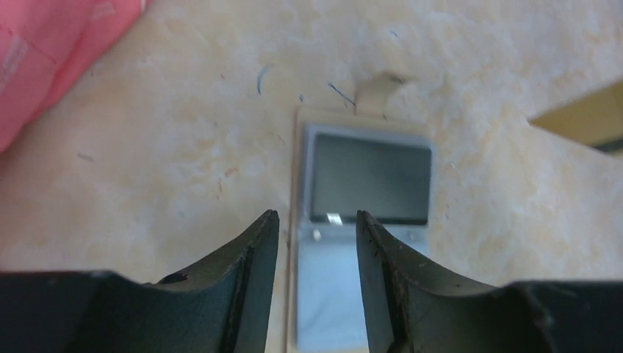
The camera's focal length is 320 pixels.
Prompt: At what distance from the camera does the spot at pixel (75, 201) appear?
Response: ~15.8 centimetres

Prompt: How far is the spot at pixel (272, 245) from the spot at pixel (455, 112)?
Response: ~19.3 centimetres

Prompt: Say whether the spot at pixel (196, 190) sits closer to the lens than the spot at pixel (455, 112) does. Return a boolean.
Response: true

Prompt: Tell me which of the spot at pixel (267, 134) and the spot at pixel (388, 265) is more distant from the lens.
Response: the spot at pixel (267, 134)

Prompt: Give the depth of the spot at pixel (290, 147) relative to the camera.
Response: ~20.0 centimetres

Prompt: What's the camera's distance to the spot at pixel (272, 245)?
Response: ~12.5 centimetres

